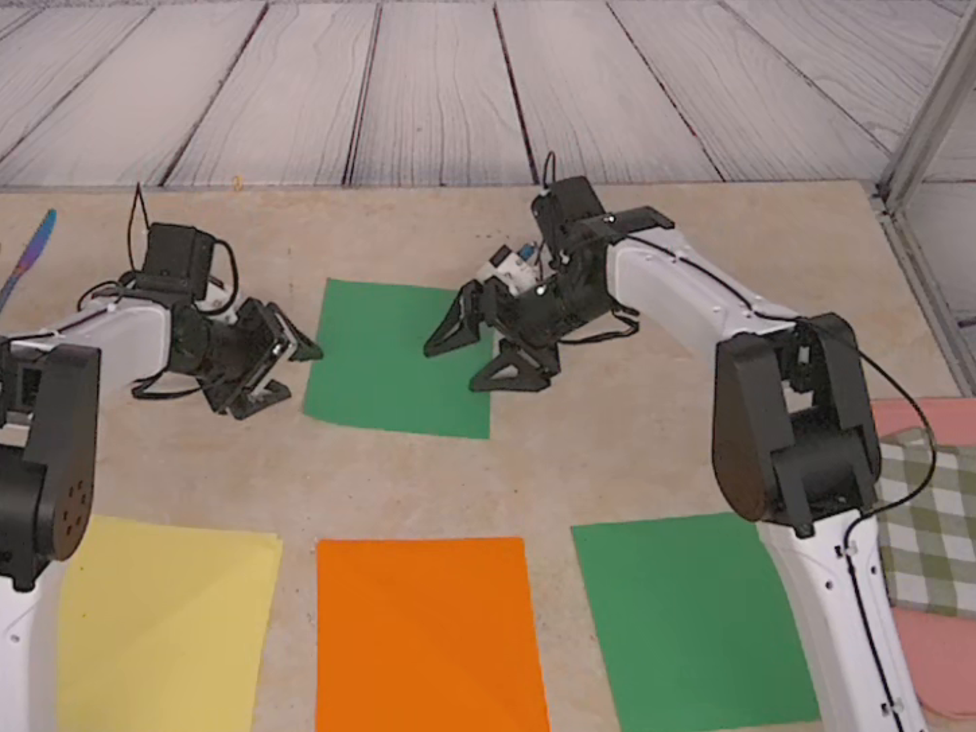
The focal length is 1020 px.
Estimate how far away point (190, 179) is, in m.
1.267
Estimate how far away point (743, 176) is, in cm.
126.7
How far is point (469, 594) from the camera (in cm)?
91.3
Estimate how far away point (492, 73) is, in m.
1.153
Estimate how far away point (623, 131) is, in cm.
120.8
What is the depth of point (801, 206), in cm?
123.2
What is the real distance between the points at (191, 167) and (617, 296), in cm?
60.8
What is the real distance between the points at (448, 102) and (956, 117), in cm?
57.6
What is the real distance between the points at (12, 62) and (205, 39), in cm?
22.2
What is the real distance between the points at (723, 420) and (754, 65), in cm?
60.2
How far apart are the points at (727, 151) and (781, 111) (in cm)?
7.9
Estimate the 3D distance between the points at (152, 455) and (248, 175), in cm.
40.0
